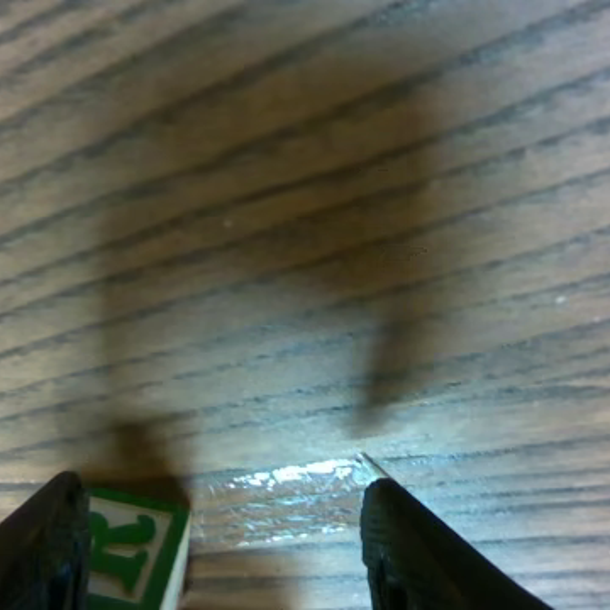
In the wrist camera view, aligning the jaws with the small green-lettered wooden cube takes a move of 0.021 metres to the left and 0.018 metres down.
The small green-lettered wooden cube is at a depth of 0.114 metres.
